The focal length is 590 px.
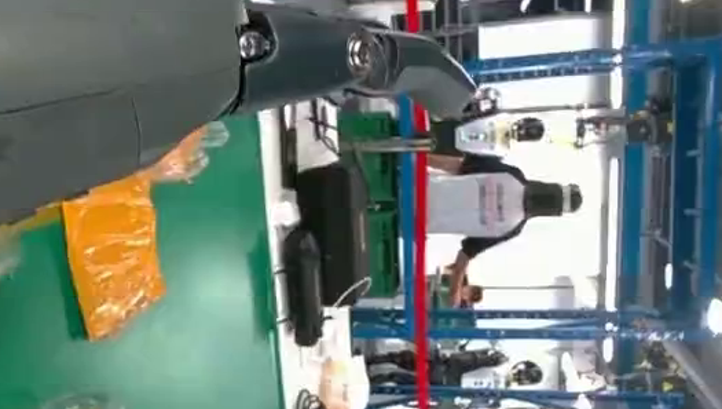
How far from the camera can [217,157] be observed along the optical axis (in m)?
0.712

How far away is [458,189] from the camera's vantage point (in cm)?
266.5

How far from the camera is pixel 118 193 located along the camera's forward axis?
0.487 meters

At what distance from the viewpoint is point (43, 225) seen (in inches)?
16.10
